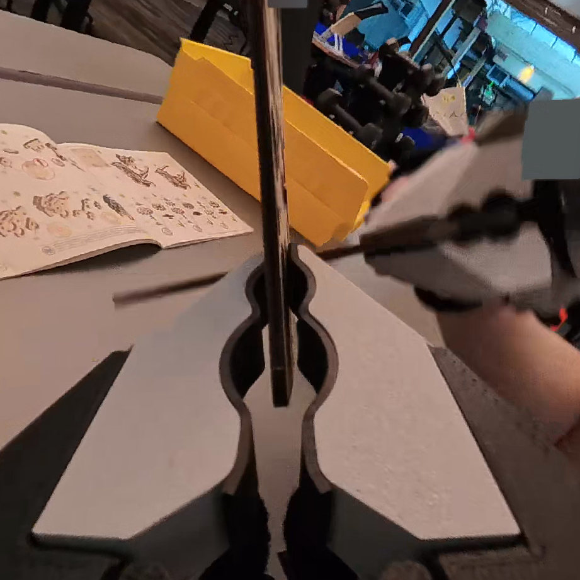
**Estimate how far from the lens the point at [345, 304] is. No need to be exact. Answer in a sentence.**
The camera sees the point at [345, 304] at a depth of 0.11 m.

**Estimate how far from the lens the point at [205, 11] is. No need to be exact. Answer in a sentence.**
The camera sees the point at [205, 11] at a depth of 3.17 m.

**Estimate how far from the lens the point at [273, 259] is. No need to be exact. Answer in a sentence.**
The camera sees the point at [273, 259] at a depth of 0.11 m.

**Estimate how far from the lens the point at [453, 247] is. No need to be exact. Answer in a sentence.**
The camera sees the point at [453, 247] at a depth of 0.18 m.

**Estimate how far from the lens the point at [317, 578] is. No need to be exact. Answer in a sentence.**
The camera sees the point at [317, 578] at a depth of 0.25 m.

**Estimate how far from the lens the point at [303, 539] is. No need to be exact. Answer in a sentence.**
The camera sees the point at [303, 539] at a depth of 0.26 m.

